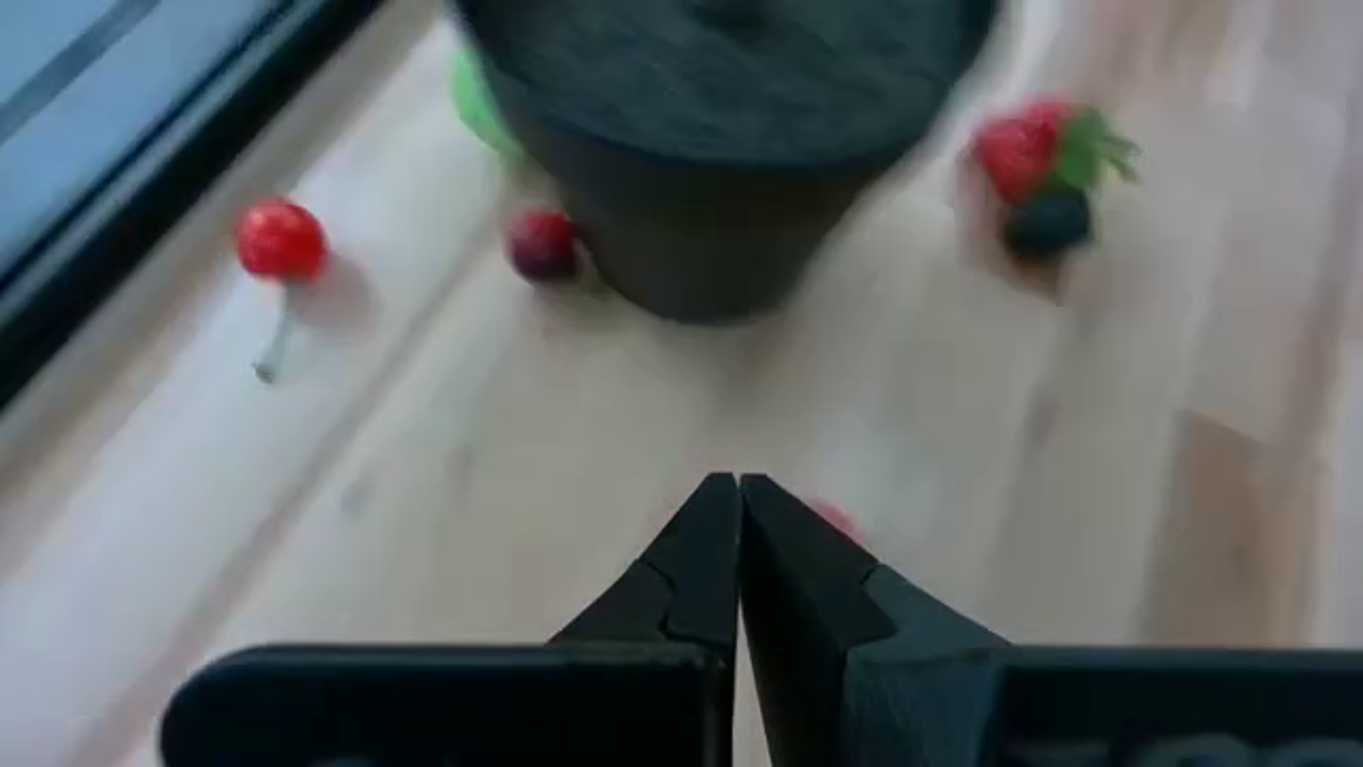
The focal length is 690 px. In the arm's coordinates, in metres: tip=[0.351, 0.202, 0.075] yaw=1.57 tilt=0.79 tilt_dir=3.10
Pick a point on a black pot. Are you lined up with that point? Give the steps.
Black pot: at (708, 222)
Going straight down, the gripper lands at: (716, 592)
Gap right in the picture ≈ -0.005 m
Gap up in the picture ≈ 0.062 m
Picture right, in the arm's axes = (cos(yaw), sin(yaw)) = (cos(1.57), sin(1.57)) = (0.001, 1.000)
Picture up, in the arm's axes = (-sin(yaw), cos(yaw)) = (-1.000, 0.001)
Move = gap right * picture right + gap up * picture up = -0.005 * (0.001, 1.000) + 0.062 * (-1.000, 0.001) = (-0.062, -0.005) m
Goal = tip + move = (0.351, 0.202) + (-0.062, -0.005) = (0.289, 0.197) m
Distance to move = sqrt((-0.062)^2 + (-0.005)^2) = 0.062 m
Lined up (within 0.02 m)? 0.062 >= 0.02, so no
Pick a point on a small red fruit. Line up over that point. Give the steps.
Small red fruit: at (542, 235)
Going straight down, the gripper lands at: (716, 592)
Gap right in the picture ≈ -0.052 m
Gap up in the picture ≈ 0.103 m
Picture right, in the arm's axes = (cos(yaw), sin(yaw)) = (cos(1.57), sin(1.57)) = (0.001, 1.000)
Picture up, in the arm's axes = (-sin(yaw), cos(yaw)) = (-1.000, 0.001)
Move = gap right * picture right + gap up * picture up = -0.052 * (0.001, 1.000) + 0.103 * (-1.000, 0.001) = (-0.103, -0.052) m
Goal = tip + move = (0.351, 0.202) + (-0.103, -0.052) = (0.248, 0.150) m
Distance to move = sqrt((-0.103)^2 + (-0.052)^2) = 0.115 m
Lined up before moving (within 0.02 m)? 0.115 >= 0.02, so no
